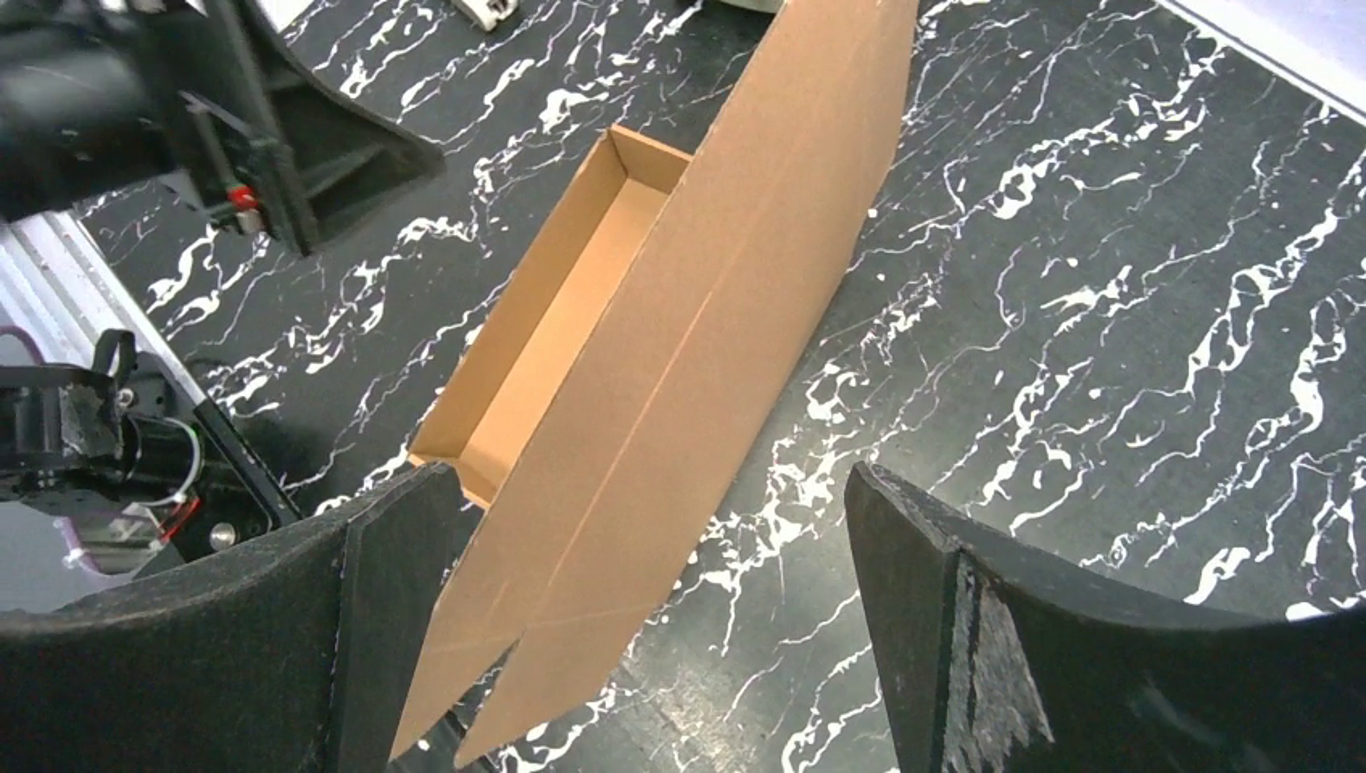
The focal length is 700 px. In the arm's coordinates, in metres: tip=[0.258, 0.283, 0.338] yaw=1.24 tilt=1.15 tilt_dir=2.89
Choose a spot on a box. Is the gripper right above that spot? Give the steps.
Box: pixel (600, 411)
Going straight down, the gripper lands at: (752, 547)
Offset right in the picture ≈ -0.034 m
Offset up in the picture ≈ 0.034 m
Picture right, in the arm's axes = (cos(yaw), sin(yaw)) = (cos(1.24), sin(1.24)) = (0.325, 0.946)
Picture up, in the arm's axes = (-sin(yaw), cos(yaw)) = (-0.946, 0.325)
Move = offset right · picture right + offset up · picture up = -0.034 · (0.325, 0.946) + 0.034 · (-0.946, 0.325) = (-0.043, -0.021) m
Target = tip + move = (0.258, 0.283) + (-0.043, -0.021) = (0.215, 0.262) m
Distance to move = √((-0.043)² + (-0.021)²) = 0.048 m
Lined up (within 0.02 m)? 0.048 ≥ 0.02, so no
